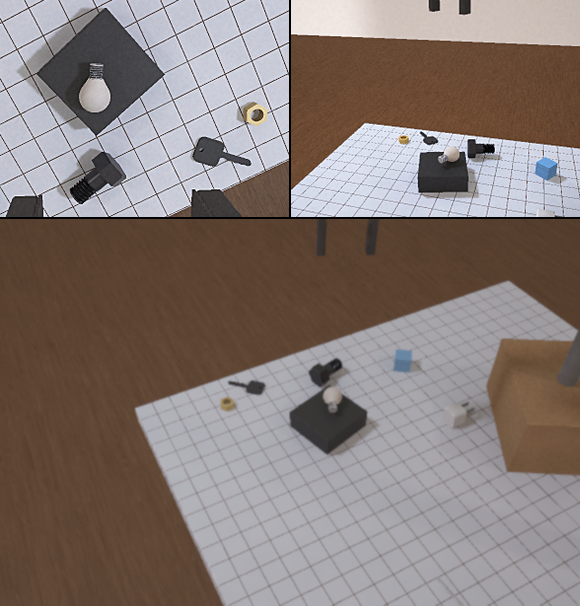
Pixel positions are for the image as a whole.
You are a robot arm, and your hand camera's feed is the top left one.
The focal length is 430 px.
Nearer to camera: the nut at (260,117), or the box at (117,73)?
(A) the box
(B) the nut
Answer:
A
What's the depth of the bolt at (98,178) in this frame?
(A) 1796 mm
(B) 846 mm
(C) 188 mm
(D) 398 mm
Answer:
D
From the bulb at (95,91), how far is the nut at (260,117)?
(A) 172 mm
(B) 101 mm
Answer:
A
Am I right that the bulb at (95,91) is closer to the camera than the key at (214,153), or not?
(A) Yes
(B) No
Answer:
A
How far does point (193,57) lie from the point of view of this shot?
(A) 413 mm
(B) 771 mm
Answer:
A
